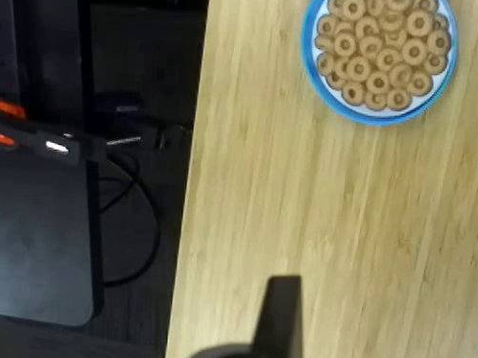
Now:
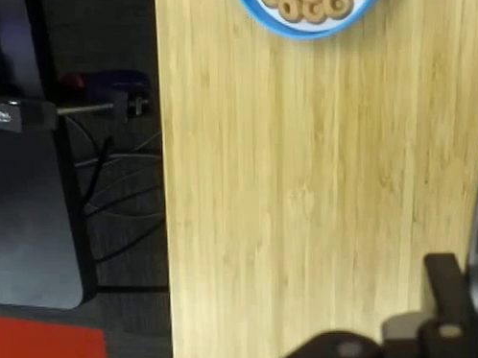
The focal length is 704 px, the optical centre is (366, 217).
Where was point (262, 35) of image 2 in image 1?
[308, 103]
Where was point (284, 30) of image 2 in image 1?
[342, 109]
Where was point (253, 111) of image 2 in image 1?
[288, 166]
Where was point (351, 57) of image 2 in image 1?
[389, 136]
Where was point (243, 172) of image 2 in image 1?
[268, 217]
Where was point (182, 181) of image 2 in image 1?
[203, 217]
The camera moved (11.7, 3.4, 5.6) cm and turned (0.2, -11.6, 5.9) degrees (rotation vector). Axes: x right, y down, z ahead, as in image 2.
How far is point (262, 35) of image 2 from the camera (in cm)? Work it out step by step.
Same point in image 1: (308, 103)
Lens distortion: small
With the camera's turn undone = (308, 103) rotated by (-0.2, 11.6, -5.9) degrees = (439, 104)
Parallax in x = 439 - 262 = 177 px
Pixels from centre = 439 - 366 = 73 px
Depth = (focal length * move right - pixels from centre * move ahead) / parallax = (704 * 11.7 - 73 * 5.6) / 177 = (8236.8 - 408.8) / 177 = 7828 / 177 = 44.2 cm
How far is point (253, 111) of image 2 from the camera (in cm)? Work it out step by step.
Same point in image 1: (288, 166)
Lens distortion: small
With the camera's turn undone = (288, 166) rotated by (-0.2, 11.6, -5.9) degrees = (426, 170)
Parallax in x = 426 - 253 = 173 px
Pixels from centre = 426 - 366 = 60 px
Depth = (focal length * move right - pixels from centre * move ahead) / parallax = (704 * 11.7 - 60 * 5.6) / 173 = (8236.8 - 336) / 173 = 7900.8 / 173 = 45.7 cm
